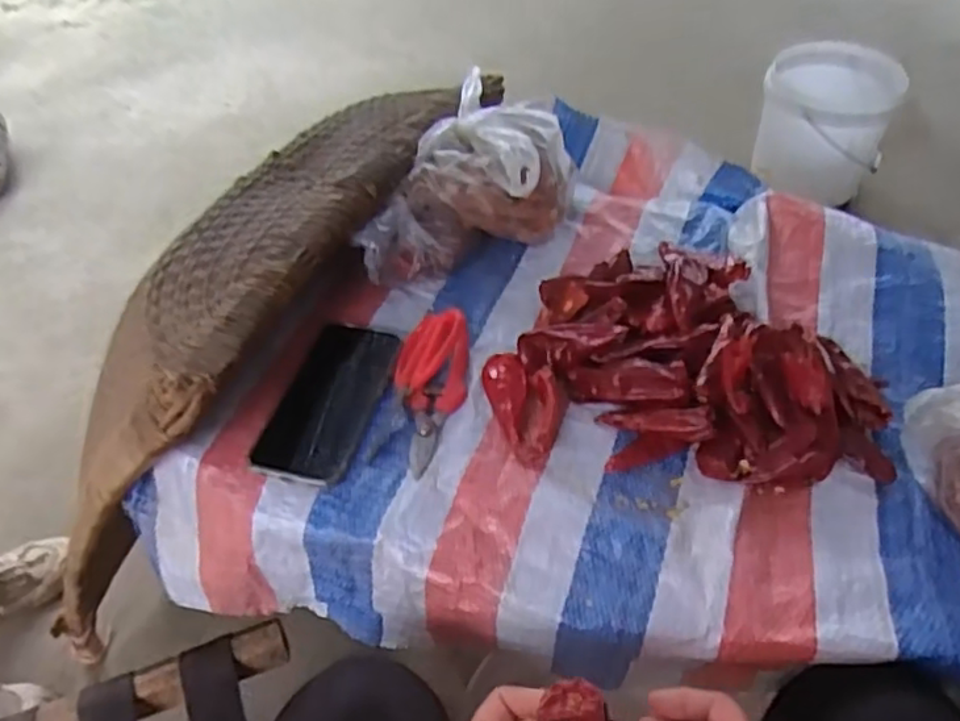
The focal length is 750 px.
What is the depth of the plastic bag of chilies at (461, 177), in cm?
73.2
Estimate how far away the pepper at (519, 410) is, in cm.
61.2
